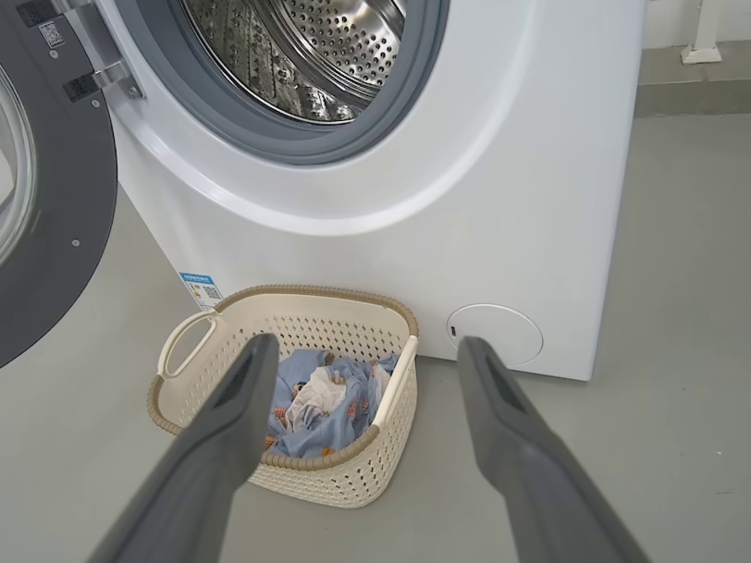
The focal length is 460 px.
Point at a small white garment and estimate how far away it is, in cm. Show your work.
Location: (319, 397)
Opposite edges: (287, 431), (332, 381)
Apparent span = sqrt((332 - 287)**2 + (431 - 381)**2) = 67 px
Physical span ~ 6.9 cm
Distance = focal length * physical span / apparent span = 460 * 6.9 / 67 = 47.4 cm
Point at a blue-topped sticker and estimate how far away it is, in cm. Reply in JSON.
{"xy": [200, 285], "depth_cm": 68.3}
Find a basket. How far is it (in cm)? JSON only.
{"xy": [356, 324], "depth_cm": 55.6}
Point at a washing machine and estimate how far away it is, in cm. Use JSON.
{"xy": [438, 69], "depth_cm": 35.5}
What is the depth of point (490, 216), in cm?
40.2
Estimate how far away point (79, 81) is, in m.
0.444
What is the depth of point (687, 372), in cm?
49.9
